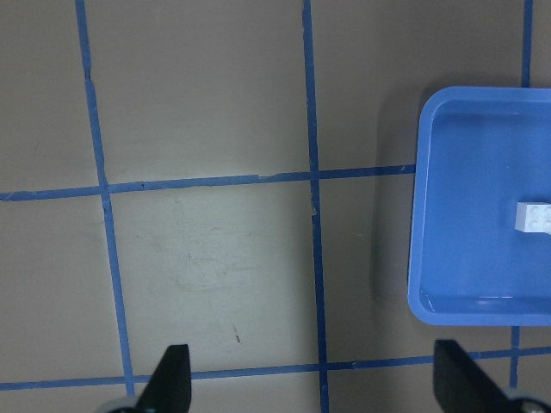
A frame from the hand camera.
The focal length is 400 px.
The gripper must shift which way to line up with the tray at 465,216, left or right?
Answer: Right
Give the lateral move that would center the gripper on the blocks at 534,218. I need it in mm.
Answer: 279 millimeters to the right
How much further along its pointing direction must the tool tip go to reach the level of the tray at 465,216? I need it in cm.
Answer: About 31.1 centimeters
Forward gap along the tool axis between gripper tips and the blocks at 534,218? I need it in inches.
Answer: About 11.9 inches
